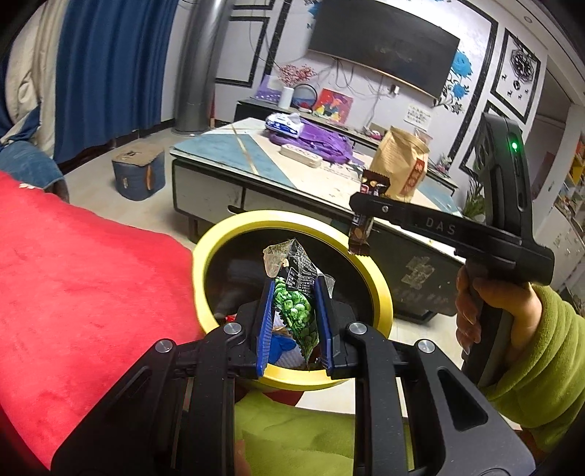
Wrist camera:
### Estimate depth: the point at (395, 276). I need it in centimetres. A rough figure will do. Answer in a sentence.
Measured from the camera, the point at (395, 276) is 71 cm away.

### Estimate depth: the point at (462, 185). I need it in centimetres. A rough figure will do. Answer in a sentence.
Measured from the camera, the point at (462, 185) is 179 cm away.

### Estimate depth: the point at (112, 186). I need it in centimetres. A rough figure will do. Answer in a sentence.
Measured from the camera, the point at (112, 186) is 108 cm away.

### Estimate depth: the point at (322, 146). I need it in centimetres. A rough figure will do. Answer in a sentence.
Measured from the camera, the point at (322, 146) is 91 cm away.

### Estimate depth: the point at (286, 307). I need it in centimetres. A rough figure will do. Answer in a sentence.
Measured from the camera, the point at (286, 307) is 11 cm away.

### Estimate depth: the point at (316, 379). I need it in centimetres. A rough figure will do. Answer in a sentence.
Measured from the camera, the point at (316, 379) is 18 cm away.

